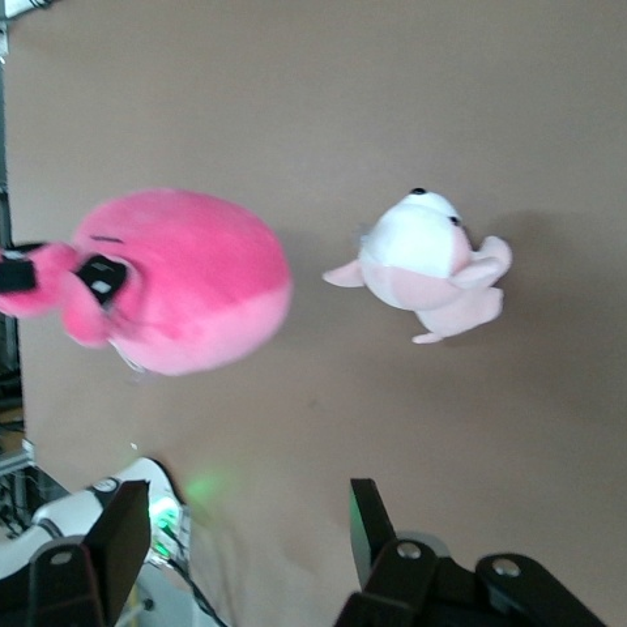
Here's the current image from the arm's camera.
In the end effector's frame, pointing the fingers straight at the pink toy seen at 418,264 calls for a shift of 14 centimetres right and 7 centimetres up.
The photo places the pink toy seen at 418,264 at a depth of 45 centimetres.
